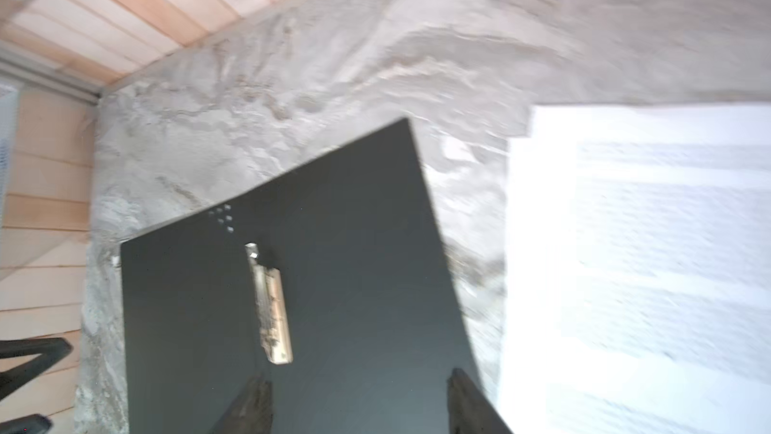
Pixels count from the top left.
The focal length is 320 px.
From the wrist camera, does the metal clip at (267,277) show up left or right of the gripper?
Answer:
left
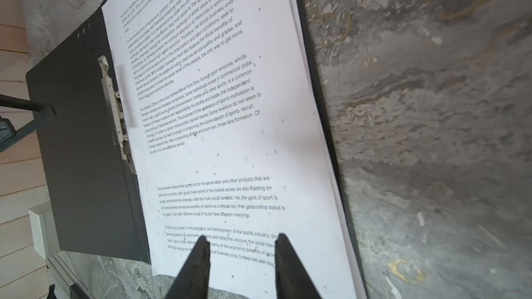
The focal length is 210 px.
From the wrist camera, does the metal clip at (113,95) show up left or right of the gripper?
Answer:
left
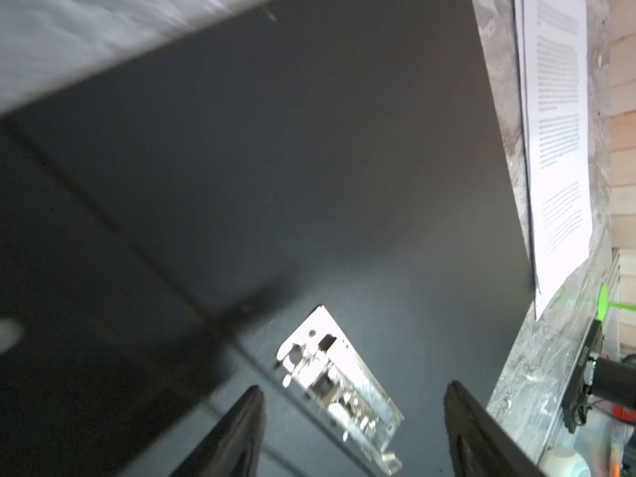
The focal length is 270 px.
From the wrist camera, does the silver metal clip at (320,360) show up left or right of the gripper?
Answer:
left
